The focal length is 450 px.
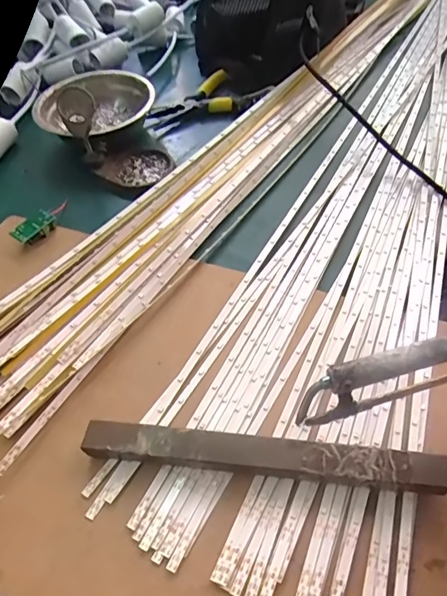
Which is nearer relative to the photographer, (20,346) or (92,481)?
(92,481)

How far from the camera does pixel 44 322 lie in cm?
35.5

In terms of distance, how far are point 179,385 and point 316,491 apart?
116mm

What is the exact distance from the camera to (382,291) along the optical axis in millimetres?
354

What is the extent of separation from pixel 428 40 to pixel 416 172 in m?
0.242

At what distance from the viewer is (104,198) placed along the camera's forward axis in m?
0.459

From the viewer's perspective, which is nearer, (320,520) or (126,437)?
(320,520)

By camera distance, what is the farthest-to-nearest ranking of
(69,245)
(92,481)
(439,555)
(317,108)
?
(317,108)
(69,245)
(92,481)
(439,555)

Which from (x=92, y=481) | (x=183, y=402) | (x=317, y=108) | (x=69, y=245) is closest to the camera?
(x=92, y=481)

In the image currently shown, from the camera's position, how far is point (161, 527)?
0.261 metres

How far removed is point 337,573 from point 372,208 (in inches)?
11.76

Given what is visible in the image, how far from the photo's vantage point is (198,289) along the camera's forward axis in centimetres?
37.6

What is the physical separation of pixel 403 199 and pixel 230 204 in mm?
159

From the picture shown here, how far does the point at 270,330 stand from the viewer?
1.129 ft

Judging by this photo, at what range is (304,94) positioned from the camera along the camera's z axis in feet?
1.677

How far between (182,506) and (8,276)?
257mm

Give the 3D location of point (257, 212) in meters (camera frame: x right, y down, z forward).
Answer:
(0.033, -0.080, 0.427)

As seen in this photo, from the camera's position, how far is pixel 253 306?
1.183 ft

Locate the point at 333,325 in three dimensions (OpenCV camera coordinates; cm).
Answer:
(8.4, 2.1, 34.0)

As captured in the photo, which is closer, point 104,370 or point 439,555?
point 439,555

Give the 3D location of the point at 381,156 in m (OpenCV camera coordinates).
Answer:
(0.156, -0.139, 0.445)

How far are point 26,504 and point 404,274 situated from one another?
31.2 cm

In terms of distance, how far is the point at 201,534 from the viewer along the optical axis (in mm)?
258
